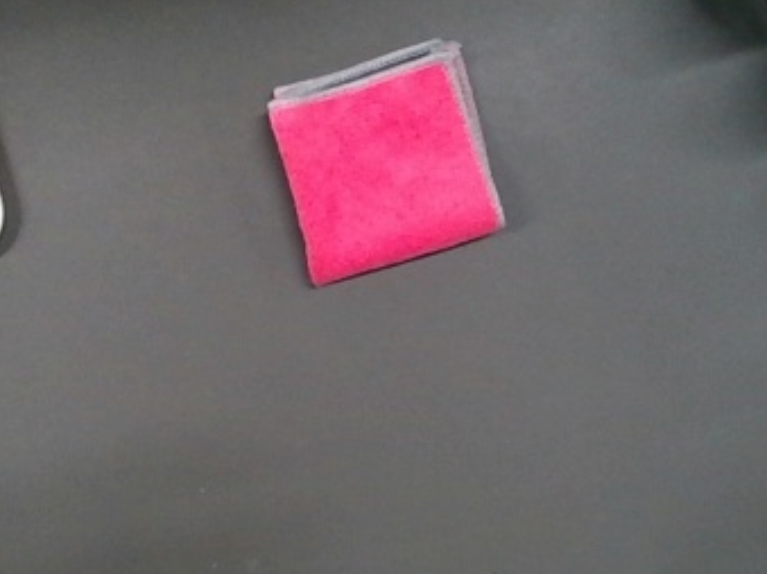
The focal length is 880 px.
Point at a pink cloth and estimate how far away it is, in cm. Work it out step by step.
Location: (378, 138)
Edge pixels: (359, 68), (410, 258)
Apparent span = sqrt((410 - 359)^2 + (258 - 68)^2) = 197 px
True span: about 11.9 cm
Depth = focal length * true span / apparent span = 880 * 11.9 / 197 = 53.2 cm
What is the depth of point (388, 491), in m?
0.569
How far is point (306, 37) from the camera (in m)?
0.536
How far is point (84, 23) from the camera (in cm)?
54.7
